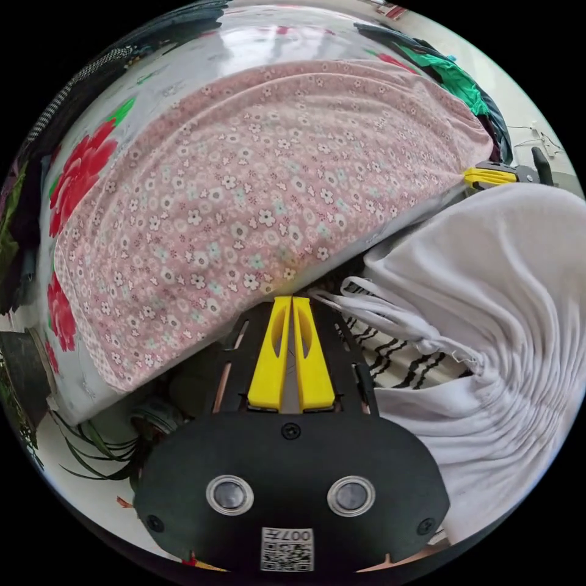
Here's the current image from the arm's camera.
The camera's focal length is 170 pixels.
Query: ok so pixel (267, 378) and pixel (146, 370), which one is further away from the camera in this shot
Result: Pixel (146, 370), I'd say.
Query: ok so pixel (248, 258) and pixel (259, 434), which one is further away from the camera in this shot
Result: Pixel (248, 258), I'd say.
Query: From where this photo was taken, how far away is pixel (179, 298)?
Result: I'd estimate 4.9 in.
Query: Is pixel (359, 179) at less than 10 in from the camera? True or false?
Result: true
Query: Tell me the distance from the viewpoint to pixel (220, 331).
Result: 5.7 in.
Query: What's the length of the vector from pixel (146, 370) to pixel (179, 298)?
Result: Close to 3.5 in.
